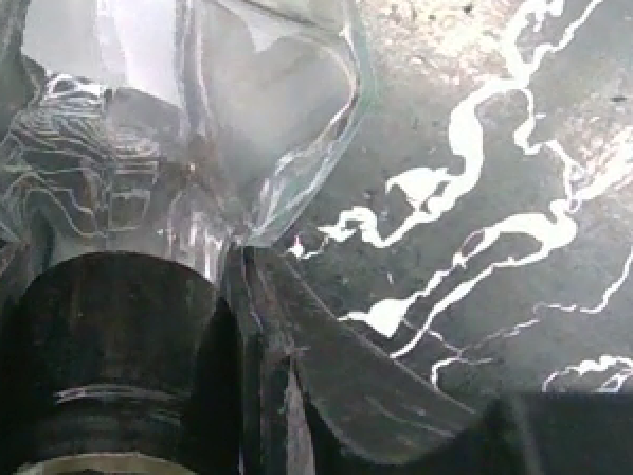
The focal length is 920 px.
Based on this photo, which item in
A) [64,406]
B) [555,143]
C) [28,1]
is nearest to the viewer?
[64,406]

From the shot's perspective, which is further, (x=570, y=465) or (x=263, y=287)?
(x=263, y=287)

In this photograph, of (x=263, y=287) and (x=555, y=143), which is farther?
(x=555, y=143)

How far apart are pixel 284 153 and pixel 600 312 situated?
0.26m

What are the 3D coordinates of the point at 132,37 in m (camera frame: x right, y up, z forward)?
(-0.028, 0.030, 0.134)

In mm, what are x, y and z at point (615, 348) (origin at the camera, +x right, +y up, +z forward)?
(112, -41, 375)

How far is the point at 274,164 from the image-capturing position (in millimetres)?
142

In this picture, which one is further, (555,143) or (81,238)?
(555,143)

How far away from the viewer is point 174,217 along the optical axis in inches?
5.10

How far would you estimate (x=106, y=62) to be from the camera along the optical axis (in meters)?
0.13

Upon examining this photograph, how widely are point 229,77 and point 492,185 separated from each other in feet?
0.76

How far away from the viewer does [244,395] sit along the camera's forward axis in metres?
0.11

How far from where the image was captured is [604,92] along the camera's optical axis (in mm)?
331

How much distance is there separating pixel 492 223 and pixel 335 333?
27.0cm

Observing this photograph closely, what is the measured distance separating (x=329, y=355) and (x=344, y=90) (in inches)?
2.50

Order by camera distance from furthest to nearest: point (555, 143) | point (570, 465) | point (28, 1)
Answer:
point (555, 143) > point (28, 1) > point (570, 465)

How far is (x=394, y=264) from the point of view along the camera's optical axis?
15.08 inches

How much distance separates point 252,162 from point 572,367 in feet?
0.90

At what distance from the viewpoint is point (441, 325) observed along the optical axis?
1.282 feet

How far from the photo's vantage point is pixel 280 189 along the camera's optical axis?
0.480 feet

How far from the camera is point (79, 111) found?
0.427ft

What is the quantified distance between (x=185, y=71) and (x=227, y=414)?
0.168 ft

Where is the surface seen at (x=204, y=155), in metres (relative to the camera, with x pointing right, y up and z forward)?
(-0.017, 0.012, 0.135)
